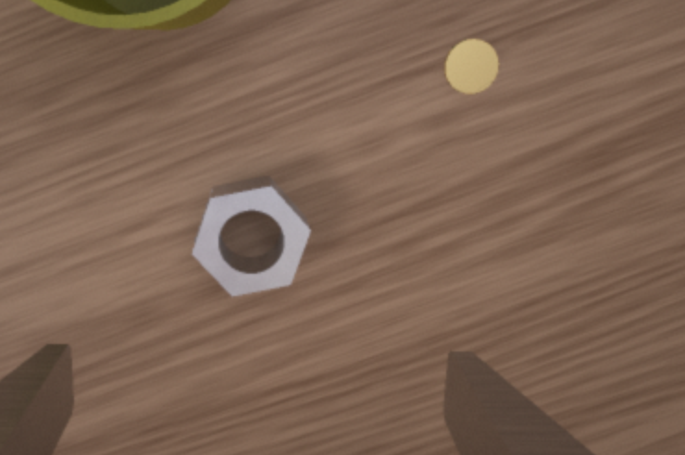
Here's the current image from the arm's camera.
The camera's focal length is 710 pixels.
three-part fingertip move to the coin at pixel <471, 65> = right 3 inches, then up 2 inches, then forward 6 inches
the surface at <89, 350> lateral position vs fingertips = left 3 inches
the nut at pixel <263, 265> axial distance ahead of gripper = 6 inches
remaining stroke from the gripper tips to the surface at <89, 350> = 6 inches
